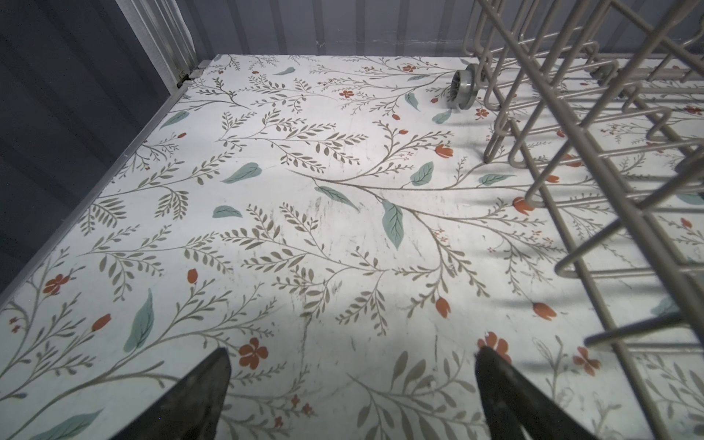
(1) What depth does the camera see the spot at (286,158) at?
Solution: approximately 8.5 inches
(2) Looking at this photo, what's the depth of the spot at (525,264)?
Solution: approximately 6.1 inches
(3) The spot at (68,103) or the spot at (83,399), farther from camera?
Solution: the spot at (68,103)
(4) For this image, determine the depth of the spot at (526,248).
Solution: approximately 6.4 inches
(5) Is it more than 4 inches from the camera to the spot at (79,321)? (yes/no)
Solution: yes
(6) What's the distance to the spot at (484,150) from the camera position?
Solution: approximately 8.5 inches
